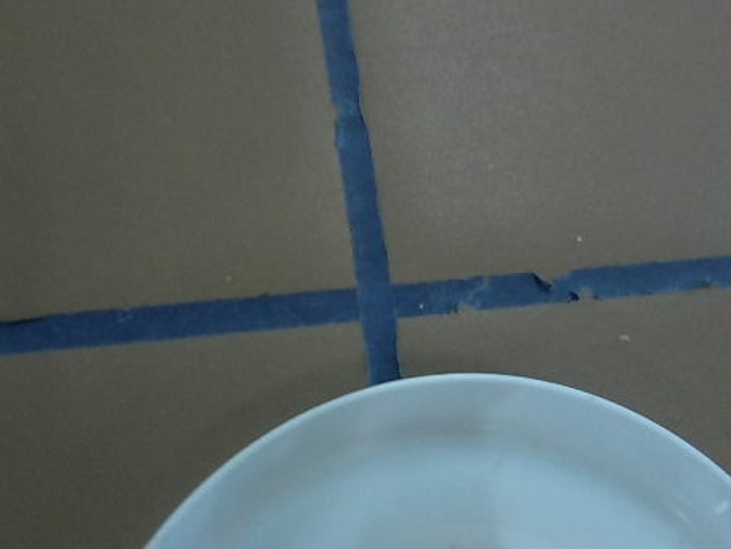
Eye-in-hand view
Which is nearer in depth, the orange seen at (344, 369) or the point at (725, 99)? The camera can't see the orange from here.
Camera distance of the point at (562, 150)? No need to be exact. 23 centimeters
